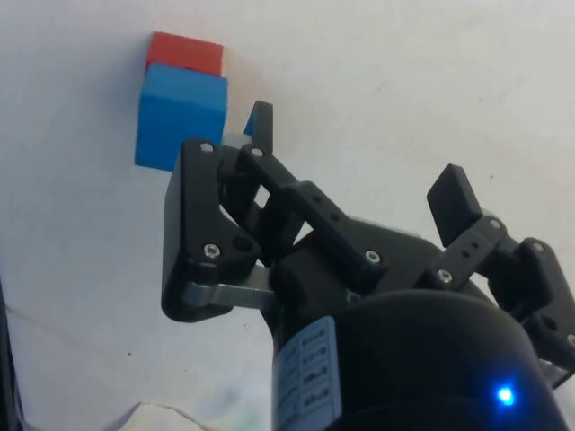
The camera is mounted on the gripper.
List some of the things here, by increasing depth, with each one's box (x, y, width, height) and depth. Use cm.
blue cube: [136, 64, 91, 107], 31.9 cm
red block: [146, 32, 78, 44], 36.8 cm

